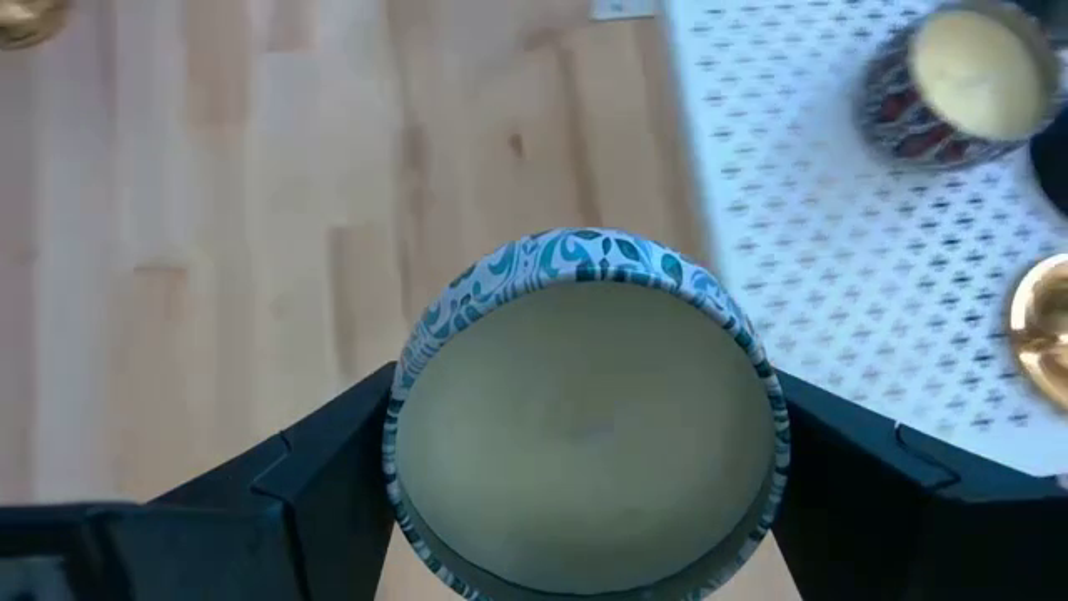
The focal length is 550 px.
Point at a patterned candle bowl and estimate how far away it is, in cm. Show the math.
Location: (588, 441)
Opposite edges: (387, 414), (786, 414)
Apparent span = 786 - 387 = 399 px
True span ≈ 5.9 cm
Depth = focal length · true span / apparent span = 550 · 5.9 / 399 = 8.1 cm
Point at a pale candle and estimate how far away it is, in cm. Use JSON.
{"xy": [973, 64], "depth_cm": 19.9}
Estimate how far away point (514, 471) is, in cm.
8.9
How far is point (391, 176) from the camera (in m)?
0.346
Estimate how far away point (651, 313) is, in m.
0.078
